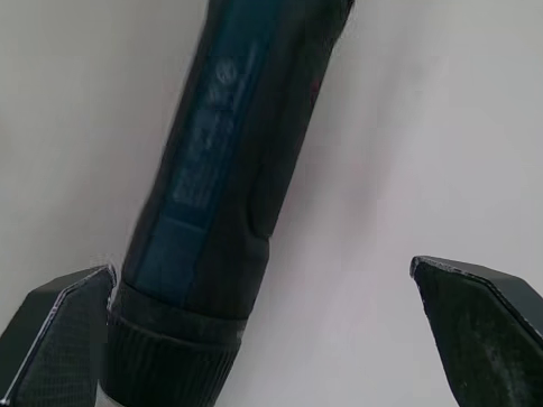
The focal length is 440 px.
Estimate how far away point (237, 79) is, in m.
0.105
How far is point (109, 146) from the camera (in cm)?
14.0
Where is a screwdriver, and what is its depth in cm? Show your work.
Location: (223, 153)
Edge pixels: (139, 216), (268, 258)
Span in pixels = √((268 − 139)² + (258 − 216)²) = 136 px
Real span ≈ 3.6 cm
Distance from the camera = focal length × real span / span in pixels = 440 × 3.6 / 136 = 11.6 cm
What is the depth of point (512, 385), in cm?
6.9
